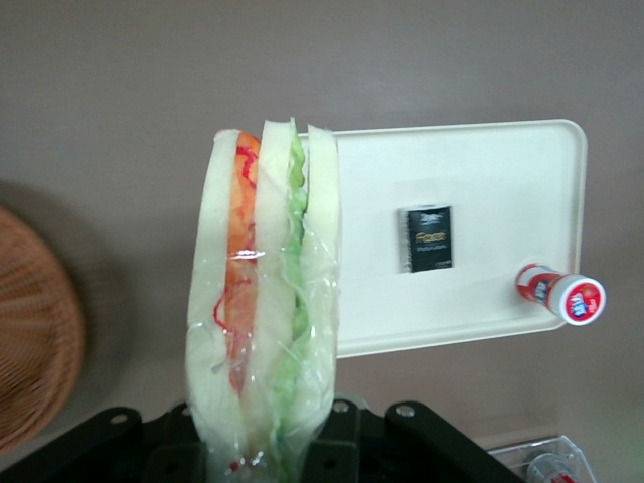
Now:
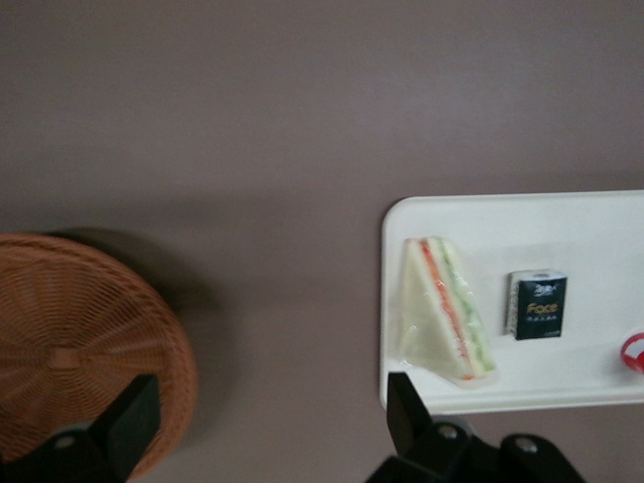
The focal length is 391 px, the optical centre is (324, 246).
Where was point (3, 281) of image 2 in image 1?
out of view
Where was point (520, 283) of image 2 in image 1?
[408, 214]
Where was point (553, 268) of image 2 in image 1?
[441, 201]
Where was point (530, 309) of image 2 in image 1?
[419, 238]
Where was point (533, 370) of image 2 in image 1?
[436, 306]
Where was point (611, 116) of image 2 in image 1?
[473, 54]
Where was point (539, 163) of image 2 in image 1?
[415, 100]
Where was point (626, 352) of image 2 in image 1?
[519, 282]
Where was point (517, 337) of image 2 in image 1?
[412, 270]
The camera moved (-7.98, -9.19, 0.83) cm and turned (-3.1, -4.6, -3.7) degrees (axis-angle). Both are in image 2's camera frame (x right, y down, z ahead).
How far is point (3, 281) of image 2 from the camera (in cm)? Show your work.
Match in image 1: out of view, so can't triangulate
Depth ≈ 39.9 cm
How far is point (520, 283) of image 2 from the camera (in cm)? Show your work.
Match in image 1: (408, 214)
Lens distortion: small
Without the rotation = (408, 214) rotated by (3.1, 4.6, 3.7) degrees = (445, 198)
Parallax in y = 198 - 283 = -85 px
Pixels from centre = 198 - 246 = -48 px
Depth = (focal length × move down - pixels from centre × move ahead) / parallax = (391 × (-9.19) - (-48) × 0.83) / (-85) = (-3593.29 - (-39.84)) / (-85) = -3553.45 / (-85) = 41.8 cm
